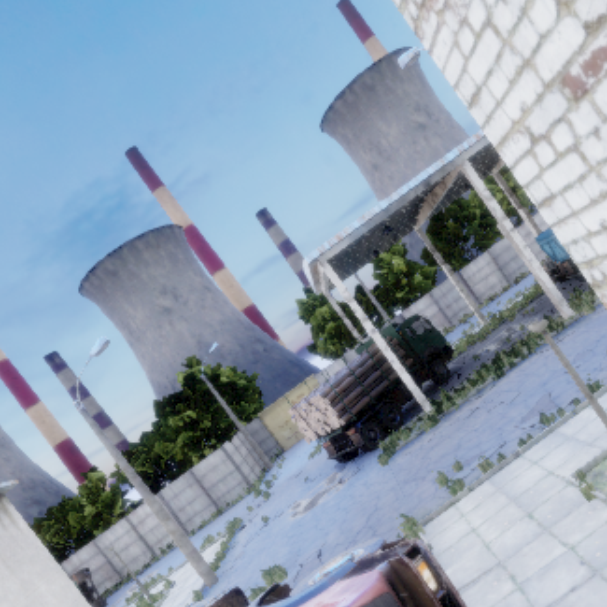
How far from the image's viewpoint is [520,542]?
9961 millimetres

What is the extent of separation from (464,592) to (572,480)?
293cm

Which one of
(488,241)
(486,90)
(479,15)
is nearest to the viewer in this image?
(479,15)

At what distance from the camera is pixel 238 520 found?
31482 millimetres

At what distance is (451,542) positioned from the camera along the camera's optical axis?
1188 centimetres

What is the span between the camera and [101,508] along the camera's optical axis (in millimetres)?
43155

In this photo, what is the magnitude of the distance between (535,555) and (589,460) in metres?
2.62

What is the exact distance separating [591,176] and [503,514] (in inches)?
334

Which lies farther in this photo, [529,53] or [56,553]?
[56,553]

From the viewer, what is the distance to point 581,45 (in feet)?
14.0

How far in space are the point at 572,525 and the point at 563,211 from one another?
19.9 ft

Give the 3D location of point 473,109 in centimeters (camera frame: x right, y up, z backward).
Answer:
(181, 200, -639)

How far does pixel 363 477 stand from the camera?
74.0ft

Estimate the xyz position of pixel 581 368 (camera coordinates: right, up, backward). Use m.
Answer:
(8.17, -1.96, -16.70)

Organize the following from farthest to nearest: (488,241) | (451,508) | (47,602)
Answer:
(488,241)
(47,602)
(451,508)

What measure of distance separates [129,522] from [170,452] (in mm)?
5468

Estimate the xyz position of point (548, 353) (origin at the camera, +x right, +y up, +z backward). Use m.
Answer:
(8.93, -1.90, -20.90)

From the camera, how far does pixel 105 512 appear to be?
4298 cm

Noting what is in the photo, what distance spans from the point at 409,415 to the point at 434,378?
101 inches

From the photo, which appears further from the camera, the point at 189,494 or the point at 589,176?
the point at 189,494

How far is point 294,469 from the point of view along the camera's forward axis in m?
36.8

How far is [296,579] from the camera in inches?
650

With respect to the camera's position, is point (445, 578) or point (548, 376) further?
point (548, 376)
